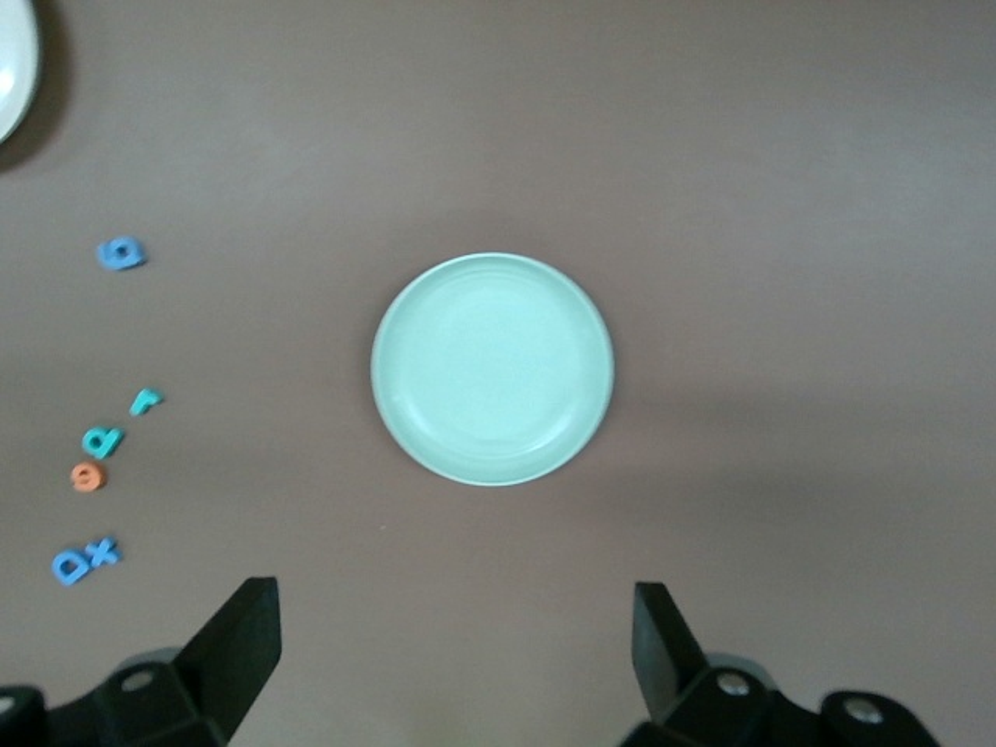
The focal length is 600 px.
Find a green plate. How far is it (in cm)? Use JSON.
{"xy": [492, 361], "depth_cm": 52.1}
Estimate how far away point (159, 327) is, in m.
0.523
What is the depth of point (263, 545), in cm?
56.4
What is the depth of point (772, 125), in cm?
48.7
